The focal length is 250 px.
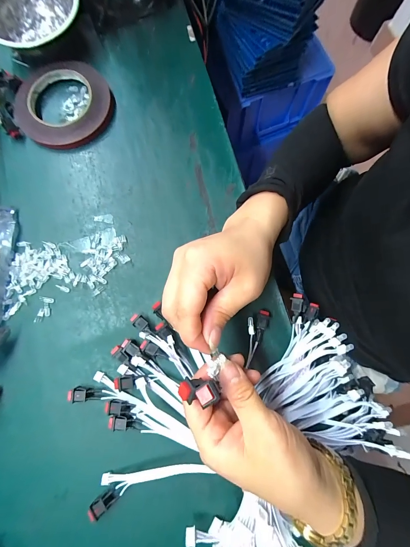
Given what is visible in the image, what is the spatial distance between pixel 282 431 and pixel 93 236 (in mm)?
271

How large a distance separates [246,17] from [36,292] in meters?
0.74

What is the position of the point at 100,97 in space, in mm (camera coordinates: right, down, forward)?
(-136, -230, 322)

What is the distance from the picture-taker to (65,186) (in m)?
0.31

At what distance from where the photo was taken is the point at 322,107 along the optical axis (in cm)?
30.1

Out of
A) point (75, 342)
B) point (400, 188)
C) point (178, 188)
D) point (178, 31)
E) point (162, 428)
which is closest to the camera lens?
point (400, 188)

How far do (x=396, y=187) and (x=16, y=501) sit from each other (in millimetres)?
436

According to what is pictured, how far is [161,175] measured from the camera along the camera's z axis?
1.011ft

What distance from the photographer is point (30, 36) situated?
343 millimetres

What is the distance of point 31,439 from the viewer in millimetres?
254

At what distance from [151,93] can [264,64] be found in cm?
45.0

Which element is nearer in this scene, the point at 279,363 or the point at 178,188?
the point at 279,363

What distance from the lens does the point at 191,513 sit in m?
0.24

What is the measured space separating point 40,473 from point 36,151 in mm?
369

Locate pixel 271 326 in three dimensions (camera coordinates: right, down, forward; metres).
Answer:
(0.074, 0.060, 0.276)

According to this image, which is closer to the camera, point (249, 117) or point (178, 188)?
point (178, 188)

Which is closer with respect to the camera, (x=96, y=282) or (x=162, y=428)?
(x=162, y=428)

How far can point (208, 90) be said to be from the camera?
33.3cm

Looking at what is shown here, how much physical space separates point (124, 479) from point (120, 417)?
5.3cm

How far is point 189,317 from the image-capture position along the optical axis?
0.17 m

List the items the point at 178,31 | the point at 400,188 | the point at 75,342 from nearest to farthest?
the point at 400,188 → the point at 75,342 → the point at 178,31

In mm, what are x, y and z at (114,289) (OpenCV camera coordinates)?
(-103, 18, 283)

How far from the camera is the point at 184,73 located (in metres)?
0.34
